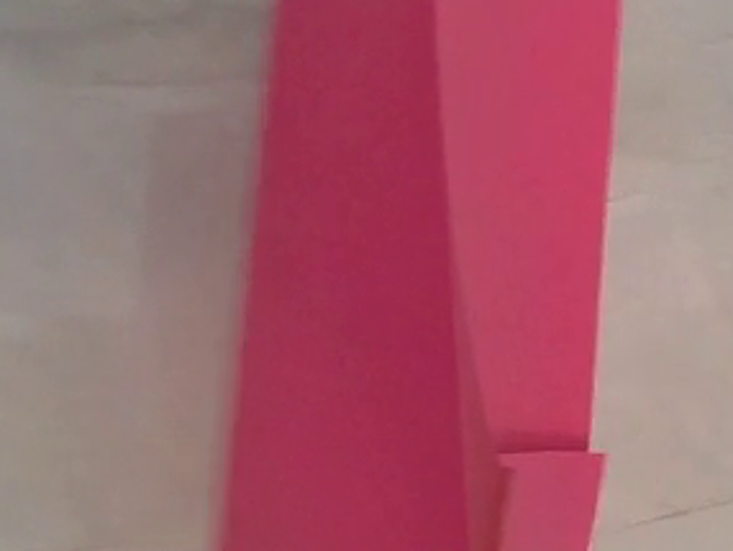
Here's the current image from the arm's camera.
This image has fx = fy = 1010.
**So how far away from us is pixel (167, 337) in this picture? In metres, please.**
0.218 meters

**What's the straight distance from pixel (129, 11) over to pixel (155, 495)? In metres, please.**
0.103 meters

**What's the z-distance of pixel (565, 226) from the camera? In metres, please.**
0.246 meters

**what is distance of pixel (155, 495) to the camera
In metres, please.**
0.215 meters

